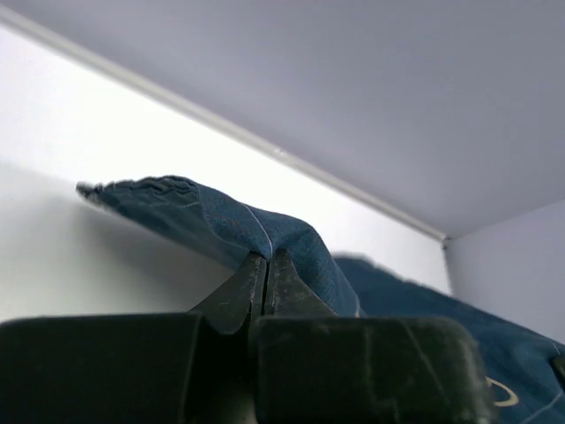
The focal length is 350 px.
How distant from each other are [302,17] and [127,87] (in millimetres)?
265

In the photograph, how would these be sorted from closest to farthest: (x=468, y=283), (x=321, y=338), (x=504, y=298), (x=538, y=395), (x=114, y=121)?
(x=321, y=338), (x=538, y=395), (x=114, y=121), (x=504, y=298), (x=468, y=283)

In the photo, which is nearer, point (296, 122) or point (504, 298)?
point (296, 122)

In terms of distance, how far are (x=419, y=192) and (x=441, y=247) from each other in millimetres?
195

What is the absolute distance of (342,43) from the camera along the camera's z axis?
0.467m

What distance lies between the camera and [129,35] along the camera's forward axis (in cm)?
47.4

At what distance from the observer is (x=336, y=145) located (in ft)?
2.084

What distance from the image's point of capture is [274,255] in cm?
13.4

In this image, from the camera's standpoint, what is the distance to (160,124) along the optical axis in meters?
0.507

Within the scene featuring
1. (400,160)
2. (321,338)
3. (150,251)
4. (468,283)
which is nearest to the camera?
(321,338)

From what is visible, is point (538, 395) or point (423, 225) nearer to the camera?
point (538, 395)

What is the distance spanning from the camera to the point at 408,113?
1.840 feet

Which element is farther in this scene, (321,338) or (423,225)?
(423,225)

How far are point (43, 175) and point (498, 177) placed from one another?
755 millimetres

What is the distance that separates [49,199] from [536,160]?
0.772 m

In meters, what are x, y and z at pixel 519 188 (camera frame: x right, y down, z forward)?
(0.488, -0.048, 0.704)

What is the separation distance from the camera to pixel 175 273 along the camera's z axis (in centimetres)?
42.5

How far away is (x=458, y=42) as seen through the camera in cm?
45.4

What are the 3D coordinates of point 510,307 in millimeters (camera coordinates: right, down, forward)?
(493, 206, 735)

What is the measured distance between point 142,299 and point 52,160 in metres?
0.189

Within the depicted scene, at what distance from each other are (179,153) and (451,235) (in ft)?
2.339

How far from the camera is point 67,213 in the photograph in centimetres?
38.3

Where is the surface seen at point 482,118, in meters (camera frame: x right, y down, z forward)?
(0.324, -0.152, 0.559)
